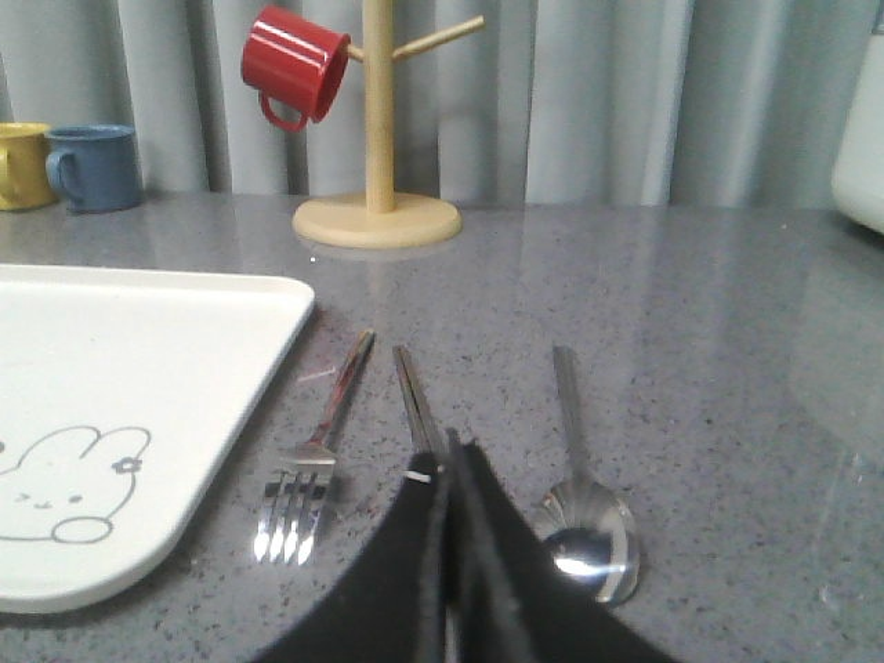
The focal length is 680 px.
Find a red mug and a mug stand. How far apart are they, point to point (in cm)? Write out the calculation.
Red mug: at (293, 58), depth: about 53.1 cm
Mug stand: at (379, 217), depth: about 58.9 cm
Offset in the image plane: about 13.0 cm
Depth offset = 58.9 - 53.1 = 5.8 cm
Total distance = sqrt(offset in the image plane^2 + depth offset^2) = sqrt(13.0^2 + 5.8^2) = 14.2 cm
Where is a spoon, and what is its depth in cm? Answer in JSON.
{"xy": [584, 524], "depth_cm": 24.7}
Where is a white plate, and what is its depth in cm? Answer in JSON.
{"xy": [136, 373], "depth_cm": 34.3}
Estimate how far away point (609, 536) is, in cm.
24.2
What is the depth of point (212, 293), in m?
0.437
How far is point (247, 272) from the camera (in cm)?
48.9
